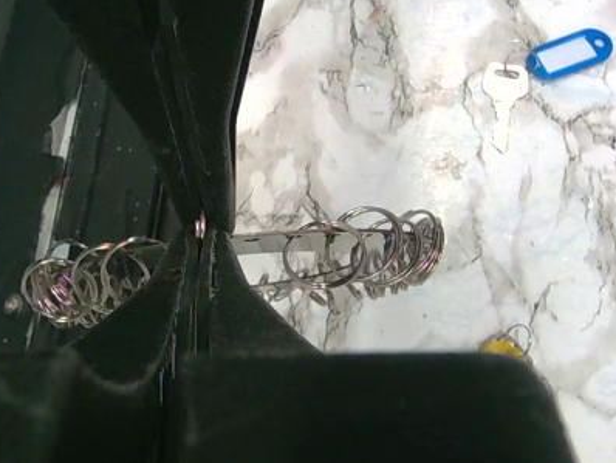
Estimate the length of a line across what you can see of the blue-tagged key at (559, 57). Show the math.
Physical size ≈ 5.0 cm
Opposite edges: (528, 69), (610, 40)
Apparent size = √((610 − 528)² + (69 − 40)²) = 87 px
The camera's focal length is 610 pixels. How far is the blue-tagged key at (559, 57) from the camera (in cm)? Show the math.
Depth = focal length × physical size ÷ apparent size = 610 × 5.0 ÷ 87 = 35.1 cm
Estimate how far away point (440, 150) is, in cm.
35.1
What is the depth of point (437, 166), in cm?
34.9
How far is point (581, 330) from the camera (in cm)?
31.5
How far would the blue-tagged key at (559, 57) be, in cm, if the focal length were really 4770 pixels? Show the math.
Depth = focal length × physical size ÷ apparent size = 4770 × 5.0 ÷ 87 = 274.1 cm
